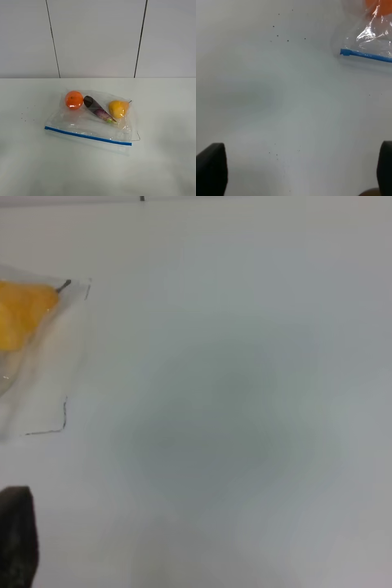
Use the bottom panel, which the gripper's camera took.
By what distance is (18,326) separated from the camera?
52.1 centimetres

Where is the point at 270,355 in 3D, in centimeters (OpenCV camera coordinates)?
(7.6, -3.8, 51.2)

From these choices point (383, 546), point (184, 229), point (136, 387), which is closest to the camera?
point (383, 546)

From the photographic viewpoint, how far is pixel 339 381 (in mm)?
487

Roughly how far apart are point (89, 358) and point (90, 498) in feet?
0.53

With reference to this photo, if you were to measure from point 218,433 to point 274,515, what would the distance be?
3.60 inches

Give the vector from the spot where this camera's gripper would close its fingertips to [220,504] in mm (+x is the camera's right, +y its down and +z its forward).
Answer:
(16, 62, 289)

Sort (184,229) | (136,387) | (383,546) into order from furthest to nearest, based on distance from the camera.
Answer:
(184,229), (136,387), (383,546)

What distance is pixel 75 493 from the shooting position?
0.42 m

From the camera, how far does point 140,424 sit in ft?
1.52

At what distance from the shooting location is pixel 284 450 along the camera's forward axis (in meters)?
0.44

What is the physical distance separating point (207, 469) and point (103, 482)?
0.09 meters

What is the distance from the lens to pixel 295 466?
42.8 cm

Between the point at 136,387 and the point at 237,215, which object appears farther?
the point at 237,215

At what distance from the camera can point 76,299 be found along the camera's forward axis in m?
0.58

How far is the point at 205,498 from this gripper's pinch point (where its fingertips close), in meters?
0.30

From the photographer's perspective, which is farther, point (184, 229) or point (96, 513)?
point (184, 229)

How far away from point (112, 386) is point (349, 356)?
24.1 cm

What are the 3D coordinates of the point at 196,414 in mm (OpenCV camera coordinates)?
(0, 21, 468)

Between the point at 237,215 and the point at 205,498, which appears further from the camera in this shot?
the point at 237,215

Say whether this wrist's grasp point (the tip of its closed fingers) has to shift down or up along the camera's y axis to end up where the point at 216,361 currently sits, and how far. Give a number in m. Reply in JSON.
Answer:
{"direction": "up", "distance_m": 0.062}

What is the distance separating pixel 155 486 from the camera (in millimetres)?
422

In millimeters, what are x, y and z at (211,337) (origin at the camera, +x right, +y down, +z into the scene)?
(16, -58, 533)

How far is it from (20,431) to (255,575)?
0.25m

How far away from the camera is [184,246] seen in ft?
2.10

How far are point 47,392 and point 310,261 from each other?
1.142ft

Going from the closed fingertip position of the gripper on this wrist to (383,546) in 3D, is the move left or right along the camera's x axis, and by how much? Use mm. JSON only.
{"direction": "right", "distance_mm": 139}
